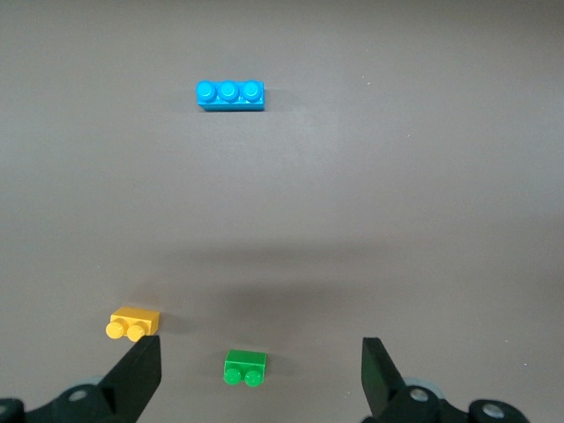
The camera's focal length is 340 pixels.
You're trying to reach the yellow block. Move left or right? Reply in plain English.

Left, judging by the image.

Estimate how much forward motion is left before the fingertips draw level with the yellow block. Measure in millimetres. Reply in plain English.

345 mm ahead.

